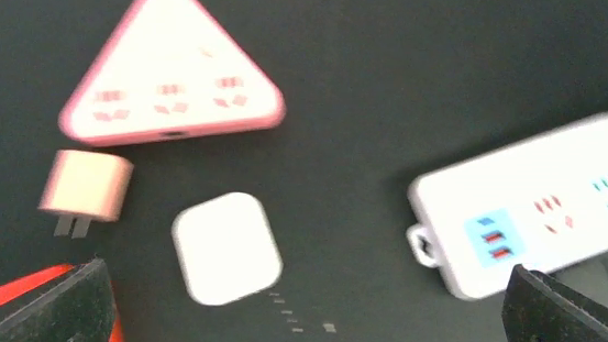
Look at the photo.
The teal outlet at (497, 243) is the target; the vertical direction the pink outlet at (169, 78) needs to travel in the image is down.
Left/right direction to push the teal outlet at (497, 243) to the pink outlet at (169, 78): left.
